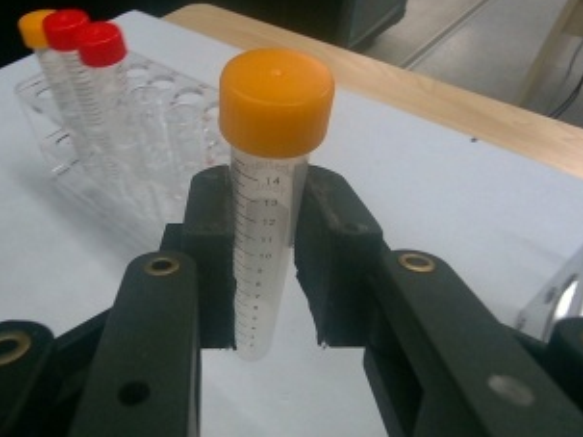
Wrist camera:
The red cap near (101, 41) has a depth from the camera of 0.17 m.
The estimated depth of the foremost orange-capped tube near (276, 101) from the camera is 0.06 m.
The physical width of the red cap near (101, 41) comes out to 0.02 m.
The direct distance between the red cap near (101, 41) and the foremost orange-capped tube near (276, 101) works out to 0.14 m.
